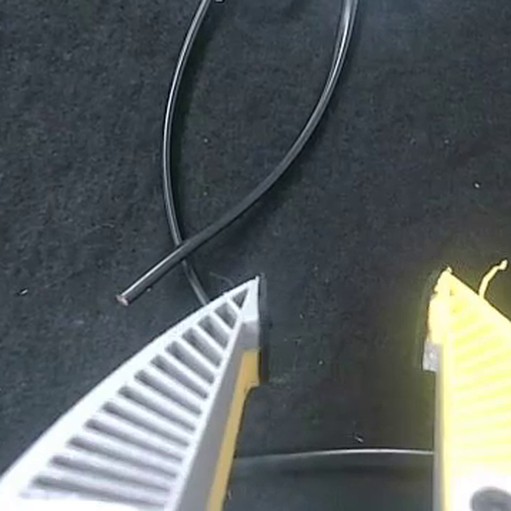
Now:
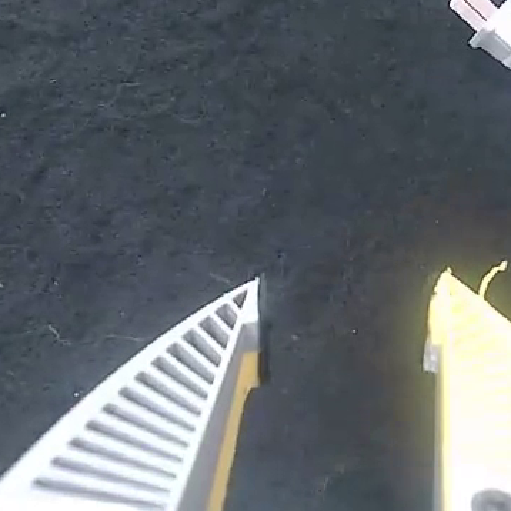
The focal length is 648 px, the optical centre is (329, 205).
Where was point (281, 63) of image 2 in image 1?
out of view
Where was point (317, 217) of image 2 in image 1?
[69, 187]
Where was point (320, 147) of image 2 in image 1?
[51, 111]
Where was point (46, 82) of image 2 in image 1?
out of view
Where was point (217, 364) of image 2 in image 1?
on the gripper
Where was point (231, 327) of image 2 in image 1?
on the gripper
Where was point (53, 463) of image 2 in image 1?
on the gripper
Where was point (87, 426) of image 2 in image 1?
on the gripper
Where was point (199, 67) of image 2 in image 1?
out of view
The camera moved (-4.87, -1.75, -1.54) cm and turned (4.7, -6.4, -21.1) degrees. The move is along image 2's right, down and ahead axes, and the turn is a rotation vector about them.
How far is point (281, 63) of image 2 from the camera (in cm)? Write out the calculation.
Same point in image 1: out of view, so can't triangulate
Estimated depth ≈ 24.8 cm
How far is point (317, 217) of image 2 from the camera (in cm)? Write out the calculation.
Same point in image 1: (69, 187)
Lens distortion: small
Without the rotation = (69, 187) rotated by (-4.7, 6.4, 21.1) degrees = (162, 163)
Disparity in x = 162 - 317 = -155 px
Pixels from centre = 162 - 329 = -167 px
Depth = (focal length * move right - pixels from centre * move ahead) / disparity = (648 * (-4.87) - (-167) * (-1.54)) / (-155) = (-3155.76 - 257.18) / (-155) = -3412.94 / (-155) = 22.0 cm
